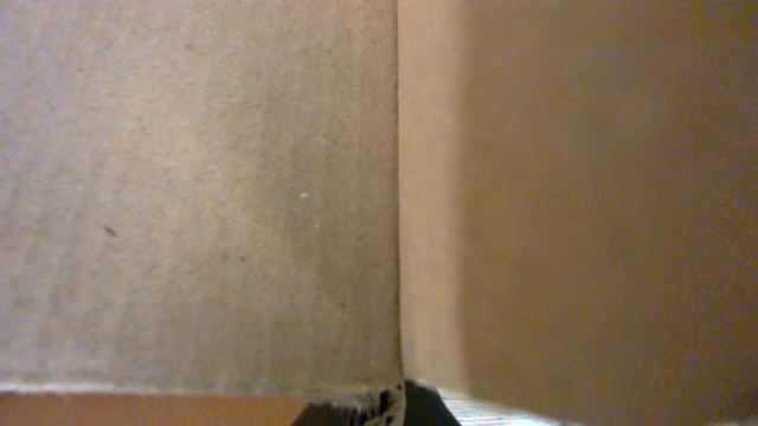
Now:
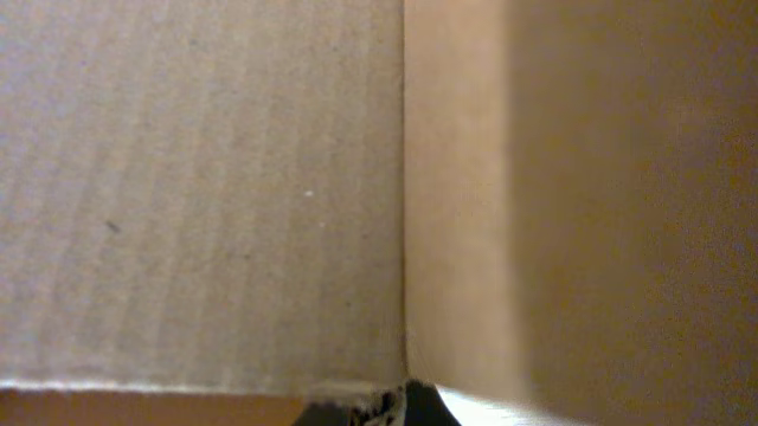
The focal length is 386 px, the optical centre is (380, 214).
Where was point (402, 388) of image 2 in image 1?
on the gripper
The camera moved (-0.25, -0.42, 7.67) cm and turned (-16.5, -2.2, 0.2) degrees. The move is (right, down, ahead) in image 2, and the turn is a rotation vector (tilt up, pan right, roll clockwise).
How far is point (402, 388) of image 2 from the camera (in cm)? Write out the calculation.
Match in image 1: it moves with the camera, so can't triangulate
Depth by eye ≈ 6.5 cm
